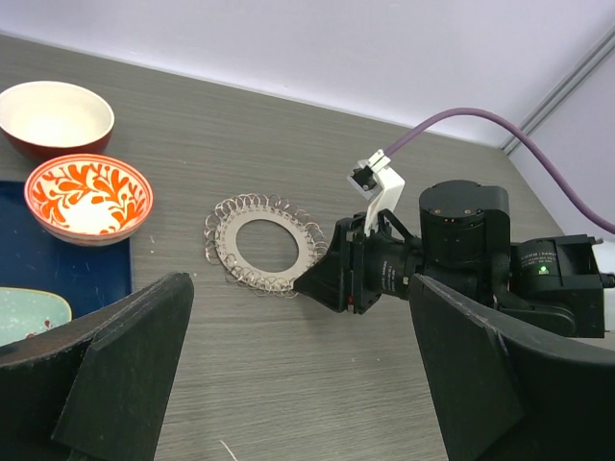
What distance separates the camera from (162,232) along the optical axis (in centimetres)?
44.9

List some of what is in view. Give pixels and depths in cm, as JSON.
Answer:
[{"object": "pale teal dish", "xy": [29, 311], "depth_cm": 32.4}]

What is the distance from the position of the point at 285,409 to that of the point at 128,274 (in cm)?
21.6

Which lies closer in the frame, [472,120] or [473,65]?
[473,65]

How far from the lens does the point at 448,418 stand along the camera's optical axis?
0.11 metres

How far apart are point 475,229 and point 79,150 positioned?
410 millimetres

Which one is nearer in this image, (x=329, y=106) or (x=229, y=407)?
(x=229, y=407)

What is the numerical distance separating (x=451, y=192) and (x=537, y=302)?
0.11 meters

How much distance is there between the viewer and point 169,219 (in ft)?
1.52

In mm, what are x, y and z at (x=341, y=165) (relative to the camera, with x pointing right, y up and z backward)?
(59, 119, -672)

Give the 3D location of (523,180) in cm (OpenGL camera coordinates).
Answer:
(53.2, 13.0, -92.7)

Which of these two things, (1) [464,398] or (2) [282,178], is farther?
(2) [282,178]

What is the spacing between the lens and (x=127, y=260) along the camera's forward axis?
1.330ft

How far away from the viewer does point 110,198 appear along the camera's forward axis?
1.394 feet

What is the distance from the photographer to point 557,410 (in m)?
0.06

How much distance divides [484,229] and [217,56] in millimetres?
589

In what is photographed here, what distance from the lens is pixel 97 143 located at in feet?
1.39

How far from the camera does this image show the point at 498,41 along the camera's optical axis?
77.4 centimetres
